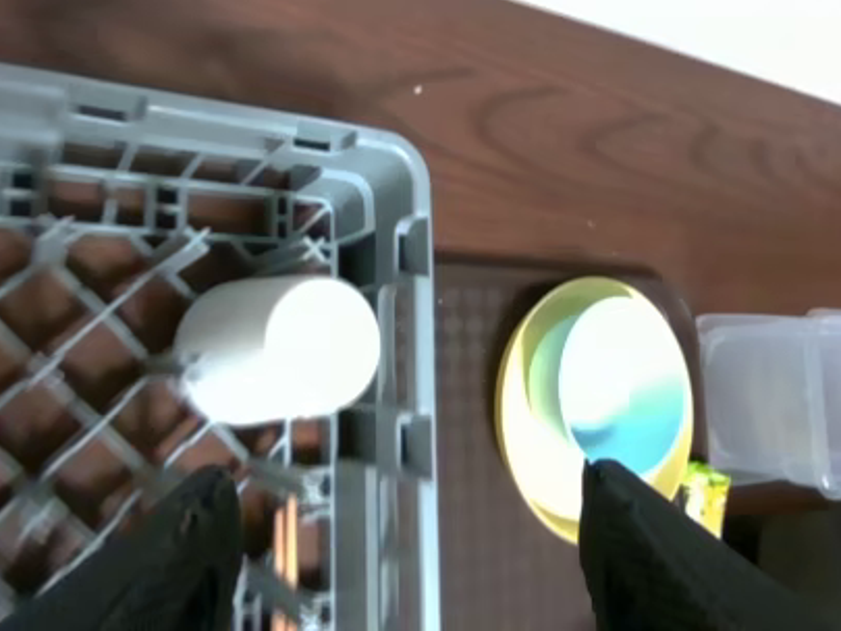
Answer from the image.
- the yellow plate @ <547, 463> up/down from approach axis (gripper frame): 255 mm down
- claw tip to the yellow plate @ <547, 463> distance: 391 mm
